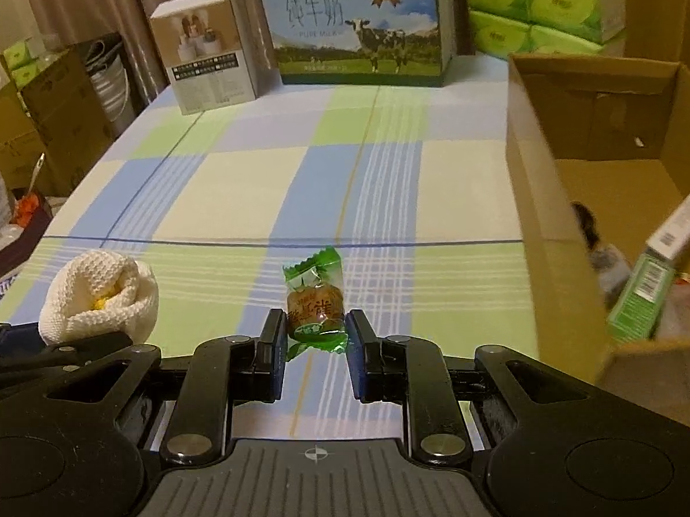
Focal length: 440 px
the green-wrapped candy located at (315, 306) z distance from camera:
14.3 centimeters
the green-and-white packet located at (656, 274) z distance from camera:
24.3 centimeters
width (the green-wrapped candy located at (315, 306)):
2.0 centimeters
